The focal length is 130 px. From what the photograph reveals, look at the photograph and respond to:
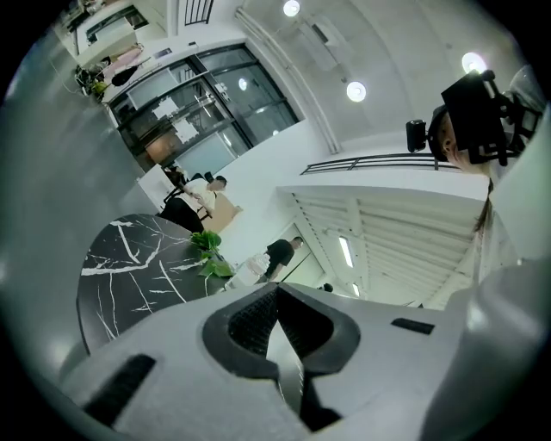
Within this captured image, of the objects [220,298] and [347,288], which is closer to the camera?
[220,298]

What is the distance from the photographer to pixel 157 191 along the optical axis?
1.81 metres

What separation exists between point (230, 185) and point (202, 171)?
80.5cm

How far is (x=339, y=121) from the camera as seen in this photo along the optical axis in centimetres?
306.6

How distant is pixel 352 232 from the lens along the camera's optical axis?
8.185ft

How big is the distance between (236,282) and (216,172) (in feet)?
9.30

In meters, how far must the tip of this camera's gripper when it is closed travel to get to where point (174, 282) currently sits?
0.29

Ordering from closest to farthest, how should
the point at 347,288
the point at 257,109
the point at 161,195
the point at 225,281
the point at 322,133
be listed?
the point at 225,281, the point at 161,195, the point at 257,109, the point at 322,133, the point at 347,288

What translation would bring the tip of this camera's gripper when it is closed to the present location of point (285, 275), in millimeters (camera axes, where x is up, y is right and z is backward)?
(-1926, 332, -4309)

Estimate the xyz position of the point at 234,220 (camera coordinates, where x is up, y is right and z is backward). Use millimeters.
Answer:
(-28, -993, -3050)

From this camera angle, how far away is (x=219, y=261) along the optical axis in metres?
0.49

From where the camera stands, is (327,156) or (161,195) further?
(327,156)

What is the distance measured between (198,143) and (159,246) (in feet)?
11.11

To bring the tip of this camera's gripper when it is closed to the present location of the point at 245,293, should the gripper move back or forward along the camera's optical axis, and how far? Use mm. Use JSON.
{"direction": "back", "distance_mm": 25}

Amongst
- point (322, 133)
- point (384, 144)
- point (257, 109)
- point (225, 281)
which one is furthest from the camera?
point (322, 133)

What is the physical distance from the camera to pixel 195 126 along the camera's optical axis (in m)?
2.45

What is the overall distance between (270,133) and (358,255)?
13.394 ft

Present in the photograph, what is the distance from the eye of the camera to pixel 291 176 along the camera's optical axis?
11.574ft

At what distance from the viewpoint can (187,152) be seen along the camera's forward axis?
8.313 feet

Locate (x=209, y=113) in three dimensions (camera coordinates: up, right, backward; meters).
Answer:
(2.670, -1.655, -2.506)

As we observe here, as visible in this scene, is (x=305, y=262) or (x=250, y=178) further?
(x=305, y=262)

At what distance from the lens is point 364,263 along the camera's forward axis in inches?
113.14

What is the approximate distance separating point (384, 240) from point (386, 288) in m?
2.12

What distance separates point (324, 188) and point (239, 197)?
6.216ft

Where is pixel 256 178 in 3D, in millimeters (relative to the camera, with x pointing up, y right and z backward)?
(1011, -484, -3095)

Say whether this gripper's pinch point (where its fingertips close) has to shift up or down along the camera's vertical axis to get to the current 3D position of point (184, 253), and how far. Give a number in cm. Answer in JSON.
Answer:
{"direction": "down", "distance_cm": 6.1}

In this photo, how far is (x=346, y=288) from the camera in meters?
4.67
